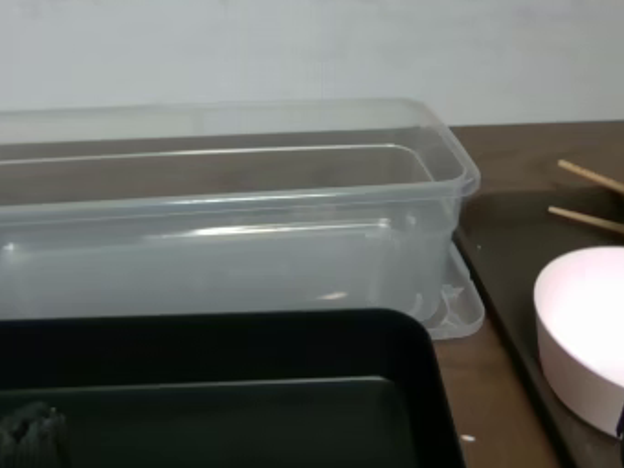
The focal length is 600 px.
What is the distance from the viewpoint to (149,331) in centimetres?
31.1

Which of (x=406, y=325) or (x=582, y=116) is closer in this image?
(x=406, y=325)

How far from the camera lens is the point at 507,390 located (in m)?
0.319

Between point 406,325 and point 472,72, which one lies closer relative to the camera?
point 406,325

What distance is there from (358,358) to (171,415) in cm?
10.0

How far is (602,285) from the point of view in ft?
1.113

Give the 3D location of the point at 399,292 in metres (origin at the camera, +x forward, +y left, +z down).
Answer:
(0.341, -0.050, 0.034)

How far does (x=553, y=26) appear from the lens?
0.574 m

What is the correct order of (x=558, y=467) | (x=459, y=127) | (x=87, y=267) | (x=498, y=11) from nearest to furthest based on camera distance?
1. (x=558, y=467)
2. (x=87, y=267)
3. (x=498, y=11)
4. (x=459, y=127)

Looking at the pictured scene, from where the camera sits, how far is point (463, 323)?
0.357 m

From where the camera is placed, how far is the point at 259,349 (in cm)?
31.9

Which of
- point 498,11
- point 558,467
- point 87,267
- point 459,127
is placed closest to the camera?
point 558,467

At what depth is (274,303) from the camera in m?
0.333

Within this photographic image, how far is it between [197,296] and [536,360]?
19.2 cm

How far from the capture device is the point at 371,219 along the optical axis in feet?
0.995

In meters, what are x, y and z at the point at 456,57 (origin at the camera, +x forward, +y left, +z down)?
(0.585, -0.144, -0.176)

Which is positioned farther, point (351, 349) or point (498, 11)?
point (498, 11)

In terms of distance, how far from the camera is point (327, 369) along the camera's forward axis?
32.5 centimetres

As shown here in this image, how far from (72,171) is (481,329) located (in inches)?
11.37

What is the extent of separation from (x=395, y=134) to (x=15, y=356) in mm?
266

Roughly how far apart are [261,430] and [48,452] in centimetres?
21.2

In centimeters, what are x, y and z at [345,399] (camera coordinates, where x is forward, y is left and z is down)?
(31.4, -1.8, 8.6)

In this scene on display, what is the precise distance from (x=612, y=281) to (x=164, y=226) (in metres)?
0.253
